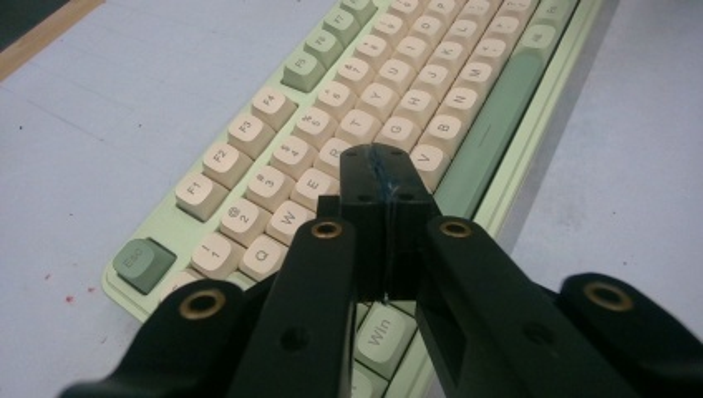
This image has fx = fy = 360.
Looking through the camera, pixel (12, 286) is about 20 cm away.
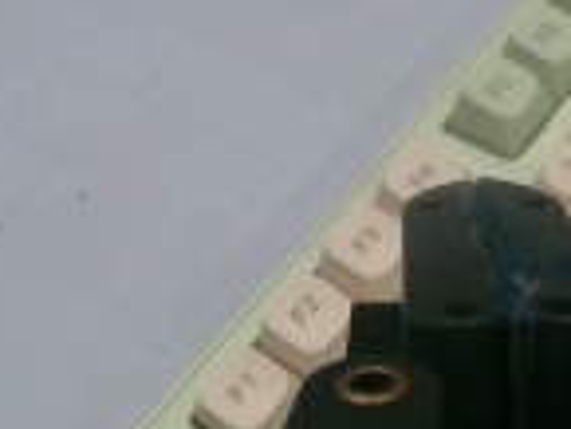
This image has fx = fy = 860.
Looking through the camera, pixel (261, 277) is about 23 cm away.
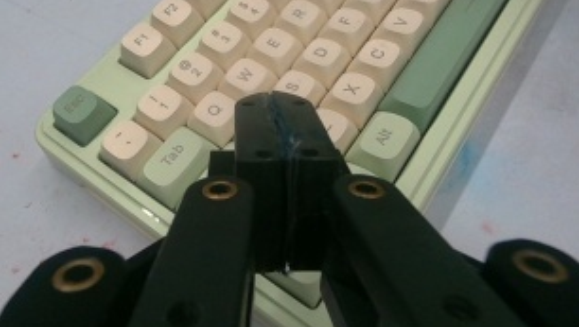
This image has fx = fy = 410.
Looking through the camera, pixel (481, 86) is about 16 cm away.
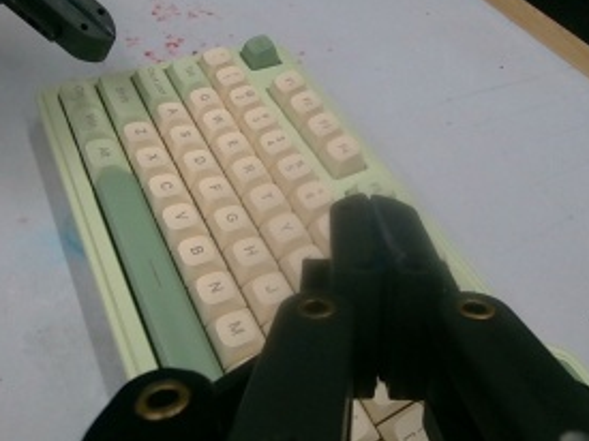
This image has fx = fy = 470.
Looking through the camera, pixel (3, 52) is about 30 cm away.
